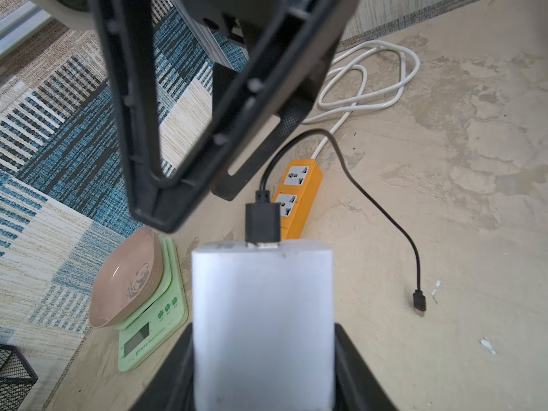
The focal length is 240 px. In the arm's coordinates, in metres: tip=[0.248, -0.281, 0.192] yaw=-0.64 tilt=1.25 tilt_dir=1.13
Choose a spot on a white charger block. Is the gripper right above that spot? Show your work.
White charger block: pixel (261, 327)
Spot straight below the gripper: (267, 336)
Offset right in the picture: about 0.015 m (measured parallel to the ground, though from here the point appears left of the landing spot)
Offset up in the picture: about -0.005 m (measured parallel to the ground, though from here the point appears above the landing spot)
Picture right, in the arm's axes = (cos(yaw), sin(yaw)) = (cos(-0.64), sin(-0.64)) = (0.802, -0.597)
Picture up, in the arm's axes = (-sin(yaw), cos(yaw)) = (0.597, 0.802)
Move = offset right * picture right + offset up * picture up = 0.015 * (0.802, -0.597) + (-0.005) * (0.597, 0.802) = (0.009, -0.013) m
Target = tip + move = (0.248, -0.281) + (0.009, -0.013) = (0.257, -0.294) m
Distance to move = sqrt(0.009^2 + (-0.013)^2) = 0.016 m
Lined up (within 0.02 m)? 0.016 < 0.02, so yes
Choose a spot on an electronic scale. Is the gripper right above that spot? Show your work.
Electronic scale: pixel (151, 327)
Spot straight below the gripper: (267, 336)
Offset right in the picture: about -0.303 m
Offset up in the picture: about 0.082 m
Picture right, in the arm's axes = (cos(yaw), sin(yaw)) = (cos(-0.64), sin(-0.64)) = (0.802, -0.597)
Picture up, in the arm's axes = (-sin(yaw), cos(yaw)) = (0.597, 0.802)
Move = offset right * picture right + offset up * picture up = -0.303 * (0.802, -0.597) + 0.082 * (0.597, 0.802) = (-0.194, 0.247) m
Target = tip + move = (0.248, -0.281) + (-0.194, 0.247) = (0.054, -0.034) m
Distance to move = sqrt((-0.194)^2 + 0.247^2) = 0.314 m
Lined up (within 0.02 m)? 0.314 >= 0.02, so no
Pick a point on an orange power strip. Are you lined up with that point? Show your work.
Orange power strip: pixel (300, 196)
Spot straight below the gripper: (267, 336)
Offset right in the picture: about -0.033 m (measured parallel to the ground, though from here the point appears right of the landing spot)
Offset up in the picture: about 0.204 m
Picture right, in the arm's axes = (cos(yaw), sin(yaw)) = (cos(-0.64), sin(-0.64)) = (0.802, -0.597)
Picture up, in the arm's axes = (-sin(yaw), cos(yaw)) = (0.597, 0.802)
Move = offset right * picture right + offset up * picture up = -0.033 * (0.802, -0.597) + 0.204 * (0.597, 0.802) = (0.095, 0.183) m
Target = tip + move = (0.248, -0.281) + (0.095, 0.183) = (0.343, -0.098) m
Distance to move = sqrt(0.095^2 + 0.183^2) = 0.206 m
Lined up (within 0.02 m)? 0.206 >= 0.02, so no
